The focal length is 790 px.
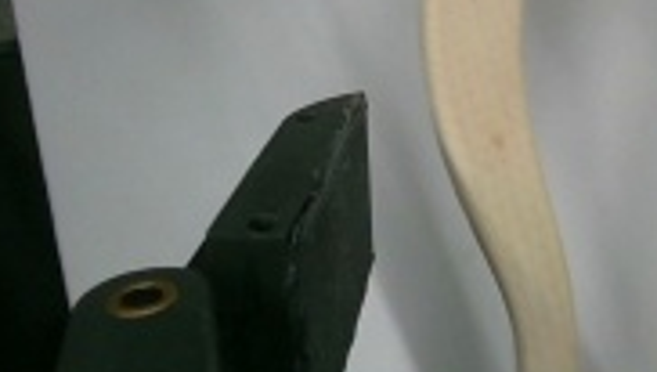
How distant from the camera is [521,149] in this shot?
0.12m

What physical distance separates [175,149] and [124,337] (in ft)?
0.36

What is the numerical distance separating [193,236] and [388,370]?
1.84 inches

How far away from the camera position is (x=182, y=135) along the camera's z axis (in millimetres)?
175

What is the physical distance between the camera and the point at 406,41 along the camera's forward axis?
0.596 feet

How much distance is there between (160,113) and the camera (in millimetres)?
178

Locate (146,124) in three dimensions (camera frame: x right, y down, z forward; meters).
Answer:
(-0.037, -0.014, 0.177)

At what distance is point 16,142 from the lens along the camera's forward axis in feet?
0.95

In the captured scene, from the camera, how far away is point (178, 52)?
0.609 feet

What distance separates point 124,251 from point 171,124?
2.9 centimetres

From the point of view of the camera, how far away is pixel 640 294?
14.8cm

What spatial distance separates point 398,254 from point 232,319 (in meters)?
0.09

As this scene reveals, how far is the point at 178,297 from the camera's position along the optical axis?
0.07m

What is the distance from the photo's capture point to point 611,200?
157 mm

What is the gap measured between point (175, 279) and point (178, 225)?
9.3 centimetres

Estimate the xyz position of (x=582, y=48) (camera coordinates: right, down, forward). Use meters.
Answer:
(0.060, -0.032, 0.176)

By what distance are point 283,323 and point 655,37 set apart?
139mm

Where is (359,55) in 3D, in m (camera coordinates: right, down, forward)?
(0.007, -0.030, 0.181)
